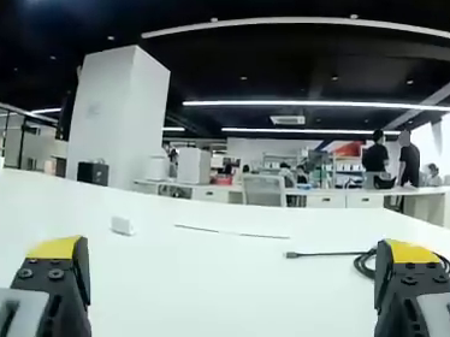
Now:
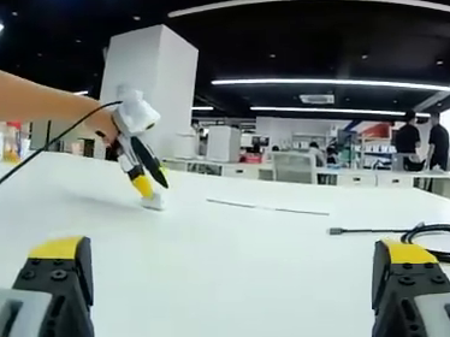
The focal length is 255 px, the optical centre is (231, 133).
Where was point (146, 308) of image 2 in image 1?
[122, 319]
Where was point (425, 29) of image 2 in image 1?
[396, 50]
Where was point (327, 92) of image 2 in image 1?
[298, 112]
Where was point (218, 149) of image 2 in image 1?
[188, 171]
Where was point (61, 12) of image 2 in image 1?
[39, 27]
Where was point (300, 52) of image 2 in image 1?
[271, 74]
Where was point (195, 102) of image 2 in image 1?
[166, 123]
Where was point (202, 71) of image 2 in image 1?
[174, 92]
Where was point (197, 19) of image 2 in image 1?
[170, 41]
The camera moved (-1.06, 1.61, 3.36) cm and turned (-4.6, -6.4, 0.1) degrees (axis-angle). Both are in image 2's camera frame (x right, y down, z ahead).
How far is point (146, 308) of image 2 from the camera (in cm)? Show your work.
In image 1: (122, 319)
Lens distortion: too large to triangulate
Estimated depth ≈ 15.2 cm
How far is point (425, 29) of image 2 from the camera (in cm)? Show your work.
In image 1: (396, 50)
Lens distortion: too large to triangulate
Estimated depth ≈ 268.8 cm
